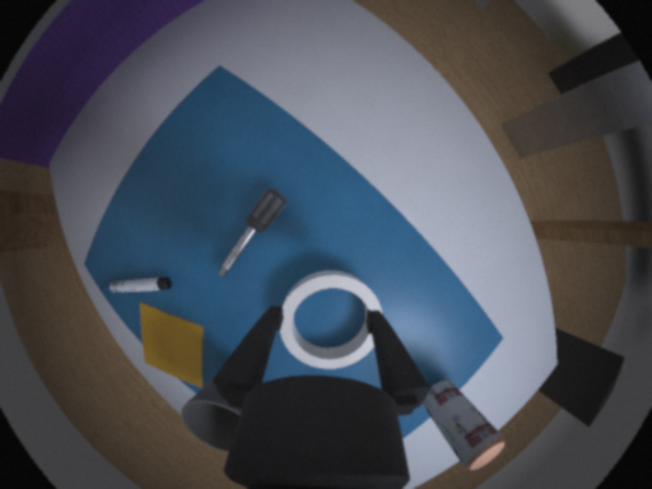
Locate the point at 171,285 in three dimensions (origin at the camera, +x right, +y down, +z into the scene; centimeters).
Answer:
(-17.3, 4.6, 20.9)

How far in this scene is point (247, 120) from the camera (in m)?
0.21

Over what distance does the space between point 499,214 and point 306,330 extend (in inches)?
11.16

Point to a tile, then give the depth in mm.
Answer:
(172, 344), 214 mm

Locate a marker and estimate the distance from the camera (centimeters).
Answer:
(139, 285), 19.6 centimeters

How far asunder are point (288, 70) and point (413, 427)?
51.7cm

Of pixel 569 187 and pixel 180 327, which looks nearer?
pixel 180 327

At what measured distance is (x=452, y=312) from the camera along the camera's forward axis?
9.40 inches

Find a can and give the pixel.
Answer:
(462, 425)

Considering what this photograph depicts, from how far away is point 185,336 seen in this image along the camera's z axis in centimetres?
21.5

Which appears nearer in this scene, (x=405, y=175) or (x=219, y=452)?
(x=405, y=175)

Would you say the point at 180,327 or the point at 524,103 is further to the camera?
the point at 524,103

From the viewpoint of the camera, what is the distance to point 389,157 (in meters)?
0.22

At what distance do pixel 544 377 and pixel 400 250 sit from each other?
52.6cm

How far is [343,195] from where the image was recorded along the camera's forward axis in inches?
8.67

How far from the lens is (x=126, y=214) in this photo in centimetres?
20.2

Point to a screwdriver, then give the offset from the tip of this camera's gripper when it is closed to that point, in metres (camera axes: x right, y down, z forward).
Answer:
(256,223), offset (-0.061, -0.070, 0.034)

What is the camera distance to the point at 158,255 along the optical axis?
209 mm

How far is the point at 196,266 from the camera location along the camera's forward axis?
214 mm

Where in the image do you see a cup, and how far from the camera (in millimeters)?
[210,418], 173 millimeters

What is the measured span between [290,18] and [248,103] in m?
0.16

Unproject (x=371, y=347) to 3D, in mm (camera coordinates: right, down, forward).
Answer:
(45, 103, 208)
